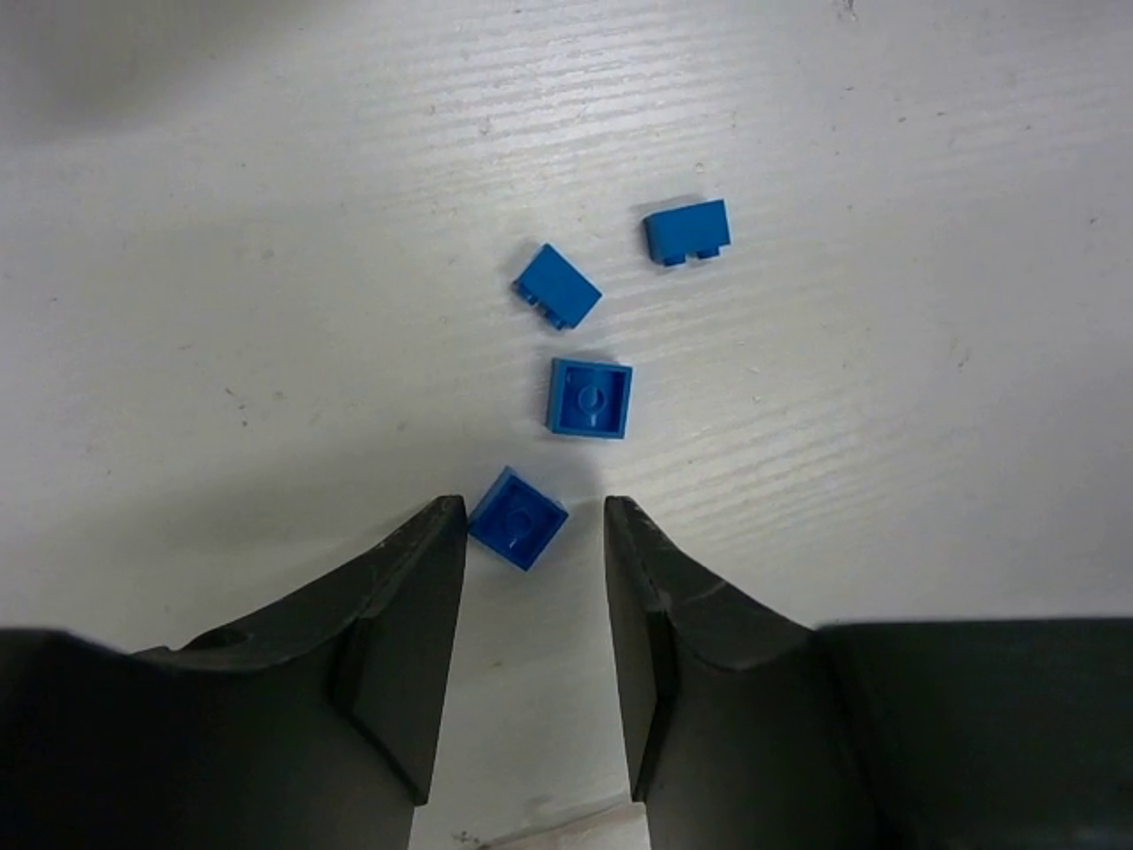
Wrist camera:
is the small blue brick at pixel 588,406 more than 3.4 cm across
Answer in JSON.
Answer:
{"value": false}
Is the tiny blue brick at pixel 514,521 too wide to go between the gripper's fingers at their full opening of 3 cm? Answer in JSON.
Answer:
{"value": false}
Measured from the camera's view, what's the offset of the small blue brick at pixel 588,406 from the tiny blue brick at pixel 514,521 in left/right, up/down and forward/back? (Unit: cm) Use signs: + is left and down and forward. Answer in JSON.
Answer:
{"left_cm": -1.6, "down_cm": -2.5, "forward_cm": 0.0}
